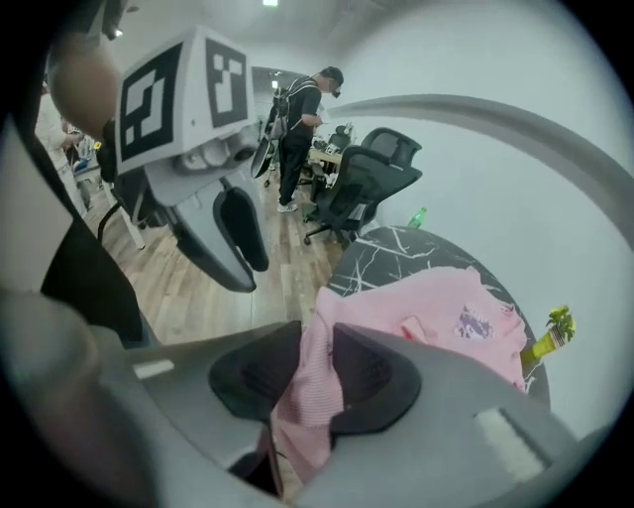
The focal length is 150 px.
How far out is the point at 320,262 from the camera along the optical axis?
4.134ft

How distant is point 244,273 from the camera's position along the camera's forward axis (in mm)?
124

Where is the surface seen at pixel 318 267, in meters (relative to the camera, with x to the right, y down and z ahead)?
(-0.027, 0.136, 1.212)

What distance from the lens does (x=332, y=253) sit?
1.38 meters

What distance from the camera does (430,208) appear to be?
3.106 ft

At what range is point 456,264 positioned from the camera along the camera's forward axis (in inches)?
13.91

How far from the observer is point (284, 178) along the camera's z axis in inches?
56.59

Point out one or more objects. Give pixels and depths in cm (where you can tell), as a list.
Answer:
- pink fabric (312, 398)
- person (302, 120): 99.8 cm

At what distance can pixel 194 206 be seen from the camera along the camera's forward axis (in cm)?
8.2

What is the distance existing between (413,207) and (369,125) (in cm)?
133.4

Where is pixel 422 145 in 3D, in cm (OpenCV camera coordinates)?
(82.6, -86.5, 93.8)

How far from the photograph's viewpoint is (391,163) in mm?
667

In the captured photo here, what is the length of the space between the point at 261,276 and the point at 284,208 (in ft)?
3.12

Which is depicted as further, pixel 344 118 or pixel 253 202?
pixel 344 118

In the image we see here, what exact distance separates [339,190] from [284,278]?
722mm

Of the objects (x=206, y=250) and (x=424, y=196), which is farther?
(x=424, y=196)

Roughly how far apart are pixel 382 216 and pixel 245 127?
1540 mm

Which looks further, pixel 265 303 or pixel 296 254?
pixel 296 254
